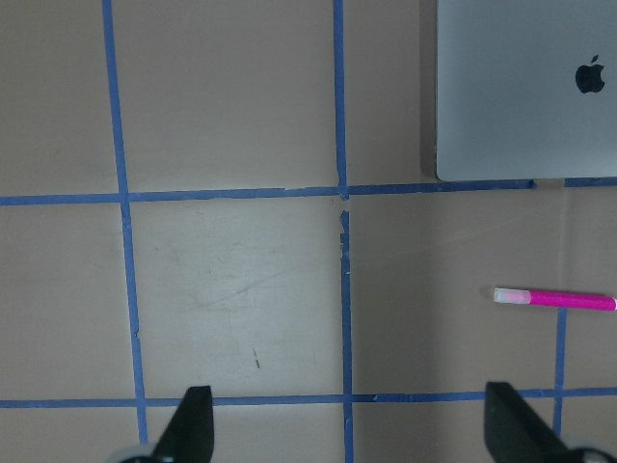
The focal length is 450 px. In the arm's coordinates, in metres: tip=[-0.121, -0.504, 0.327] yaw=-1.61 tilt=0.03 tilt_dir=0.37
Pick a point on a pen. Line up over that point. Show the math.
Pen: pixel (511, 296)
Going straight down, the gripper lands at: (328, 258)
Offset right in the picture ≈ 0.200 m
Offset up in the picture ≈ -0.045 m
Picture right, in the arm's axes = (cos(yaw), sin(yaw)) = (cos(-1.61), sin(-1.61)) = (-0.039, -0.999)
Picture up, in the arm's axes = (-sin(yaw), cos(yaw)) = (0.999, -0.039)
Move = offset right * picture right + offset up * picture up = 0.200 * (-0.039, -0.999) + (-0.045) * (0.999, -0.039) = (-0.053, -0.198) m
Target = tip + move = (-0.121, -0.504) + (-0.053, -0.198) = (-0.174, -0.702) m
Distance to move = sqrt((-0.053)^2 + (-0.198)^2) = 0.205 m
Lined up before the move (within 0.02 m)? 0.205 >= 0.02, so no
